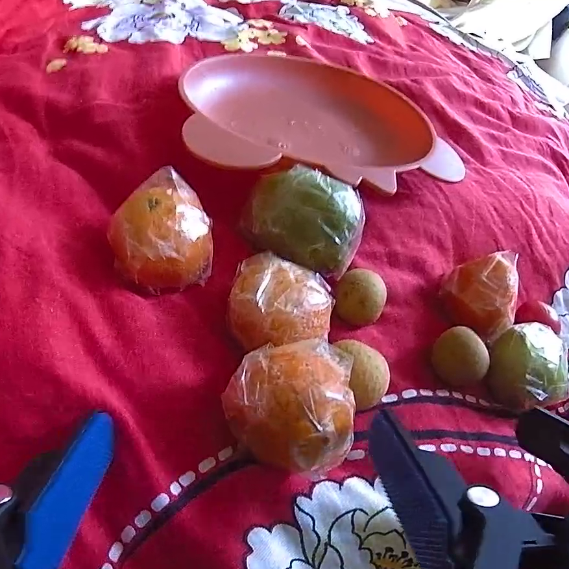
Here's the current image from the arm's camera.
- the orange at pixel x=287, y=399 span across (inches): 1.5
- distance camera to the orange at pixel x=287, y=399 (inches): 4.3
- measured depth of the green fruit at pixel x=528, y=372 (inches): 5.5
